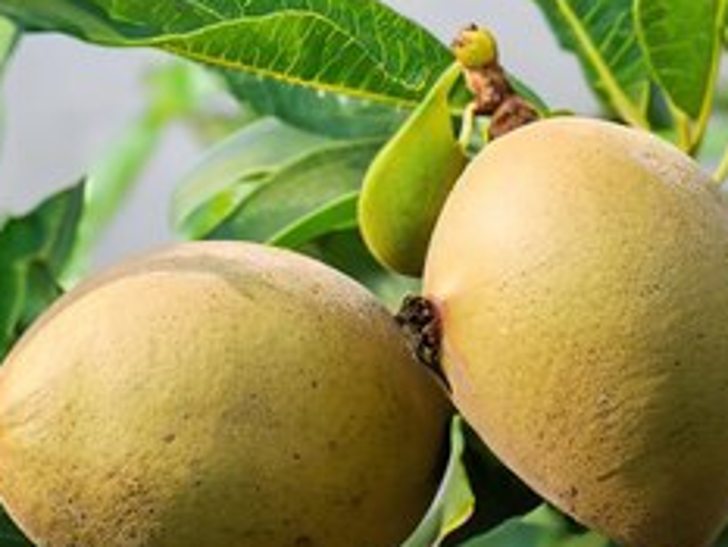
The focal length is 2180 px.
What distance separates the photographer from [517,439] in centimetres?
45

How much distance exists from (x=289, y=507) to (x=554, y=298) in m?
0.07

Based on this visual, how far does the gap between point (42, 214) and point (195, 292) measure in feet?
0.65

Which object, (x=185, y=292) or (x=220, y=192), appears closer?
(x=185, y=292)

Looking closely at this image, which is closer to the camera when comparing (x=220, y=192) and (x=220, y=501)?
(x=220, y=501)

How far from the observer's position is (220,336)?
45cm

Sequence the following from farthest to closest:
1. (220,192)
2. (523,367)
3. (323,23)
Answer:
(220,192), (323,23), (523,367)

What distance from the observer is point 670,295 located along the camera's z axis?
43 centimetres

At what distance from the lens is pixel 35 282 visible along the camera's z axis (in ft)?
2.00

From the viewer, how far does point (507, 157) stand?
459mm

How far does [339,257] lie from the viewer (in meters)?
0.61

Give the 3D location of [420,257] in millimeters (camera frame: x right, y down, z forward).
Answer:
(13, -4, 506)

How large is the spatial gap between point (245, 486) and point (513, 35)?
139cm

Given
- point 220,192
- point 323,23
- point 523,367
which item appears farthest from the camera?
point 220,192

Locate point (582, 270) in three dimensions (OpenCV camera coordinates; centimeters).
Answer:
(4, 0, 43)

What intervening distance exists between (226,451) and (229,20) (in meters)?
0.11

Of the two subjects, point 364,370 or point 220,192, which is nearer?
point 364,370

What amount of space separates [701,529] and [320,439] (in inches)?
3.2

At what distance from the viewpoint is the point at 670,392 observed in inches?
17.0

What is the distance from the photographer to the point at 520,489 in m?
0.53

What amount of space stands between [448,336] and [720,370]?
57 millimetres

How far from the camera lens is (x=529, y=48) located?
1.86 metres

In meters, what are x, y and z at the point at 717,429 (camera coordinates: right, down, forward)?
(0.07, 0.03, 0.44)
